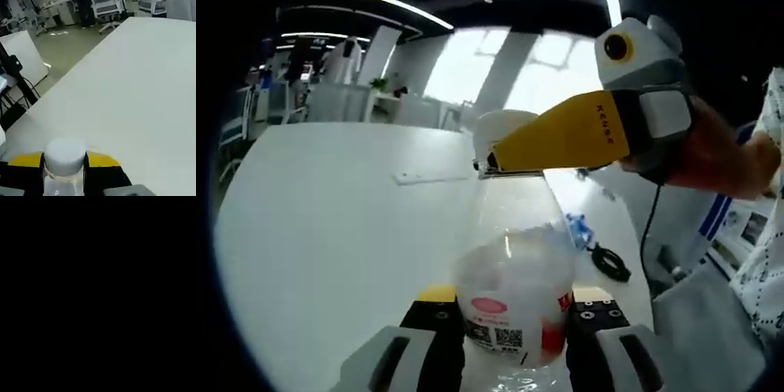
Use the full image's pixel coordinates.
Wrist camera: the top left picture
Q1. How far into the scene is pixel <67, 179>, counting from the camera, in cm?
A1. around 10.4 centimetres

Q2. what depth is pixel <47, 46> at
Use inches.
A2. around 114.5 inches

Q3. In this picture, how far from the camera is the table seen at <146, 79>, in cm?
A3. around 41.2 centimetres

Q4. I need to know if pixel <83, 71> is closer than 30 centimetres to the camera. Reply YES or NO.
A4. NO

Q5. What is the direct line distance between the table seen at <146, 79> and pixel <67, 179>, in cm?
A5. around 36.9 centimetres

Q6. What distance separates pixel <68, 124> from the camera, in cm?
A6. around 36.2 centimetres

